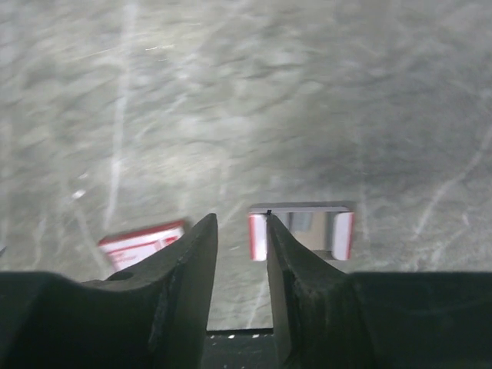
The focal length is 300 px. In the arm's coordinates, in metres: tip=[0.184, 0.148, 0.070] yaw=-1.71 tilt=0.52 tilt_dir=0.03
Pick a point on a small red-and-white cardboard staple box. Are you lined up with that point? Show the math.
Small red-and-white cardboard staple box: pixel (127, 249)
Spot straight below the gripper: (253, 178)
Gap right in the picture ≈ -0.092 m
Gap up in the picture ≈ -0.053 m
Picture right, in the arm's axes = (cos(yaw), sin(yaw)) = (cos(-1.71), sin(-1.71)) = (-0.139, -0.990)
Picture up, in the arm's axes = (-sin(yaw), cos(yaw)) = (0.990, -0.139)
Move = gap right * picture right + gap up * picture up = -0.092 * (-0.139, -0.990) + (-0.053) * (0.990, -0.139) = (-0.040, 0.098) m
New position = tip + move = (0.184, 0.148) + (-0.040, 0.098) = (0.144, 0.246) m
Distance to move = sqrt((-0.040)^2 + 0.098^2) = 0.106 m
Lined up (within 0.02 m)? 0.106 >= 0.02, so no
